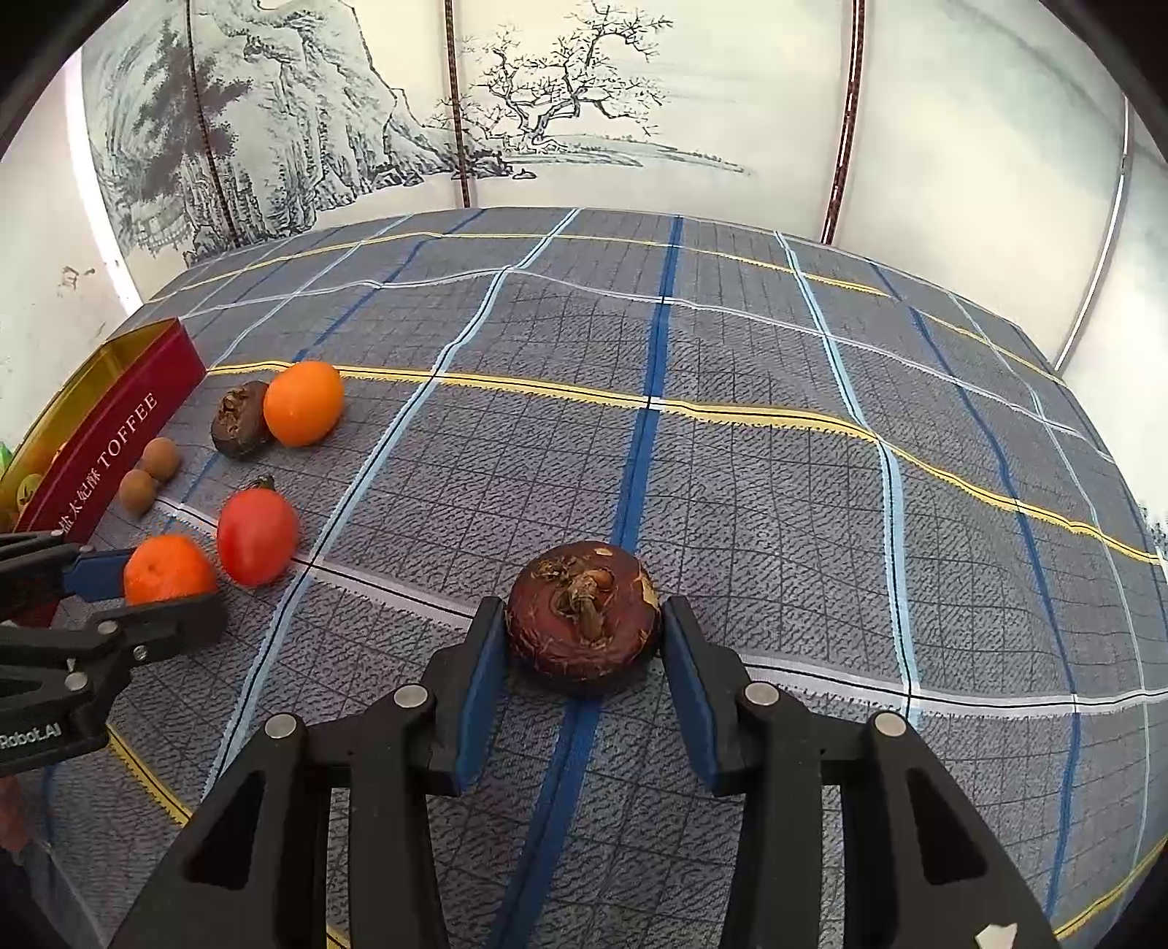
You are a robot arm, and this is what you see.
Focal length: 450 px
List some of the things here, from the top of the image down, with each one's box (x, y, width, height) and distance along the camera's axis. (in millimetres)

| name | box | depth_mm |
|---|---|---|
| small brown round nut | [211, 380, 61, 80] | 162 |
| red tomato | [217, 487, 82, 100] | 119 |
| small brown round nut | [507, 541, 151, 153] | 101 |

